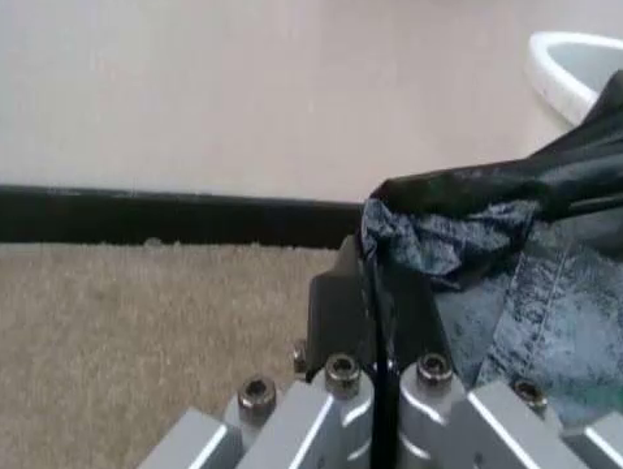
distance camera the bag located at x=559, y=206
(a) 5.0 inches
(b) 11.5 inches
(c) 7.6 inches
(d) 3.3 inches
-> a
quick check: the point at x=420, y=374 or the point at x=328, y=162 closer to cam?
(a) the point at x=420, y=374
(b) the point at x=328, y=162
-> a
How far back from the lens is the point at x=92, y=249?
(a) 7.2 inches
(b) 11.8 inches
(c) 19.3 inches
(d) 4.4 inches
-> c
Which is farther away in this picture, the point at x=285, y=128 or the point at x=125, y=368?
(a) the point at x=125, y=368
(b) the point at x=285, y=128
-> b
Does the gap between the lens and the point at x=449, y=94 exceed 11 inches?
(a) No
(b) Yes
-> b
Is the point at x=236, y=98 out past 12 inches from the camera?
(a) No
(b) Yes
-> b
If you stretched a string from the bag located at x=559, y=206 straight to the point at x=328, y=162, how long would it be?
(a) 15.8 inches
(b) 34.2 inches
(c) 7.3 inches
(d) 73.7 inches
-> a
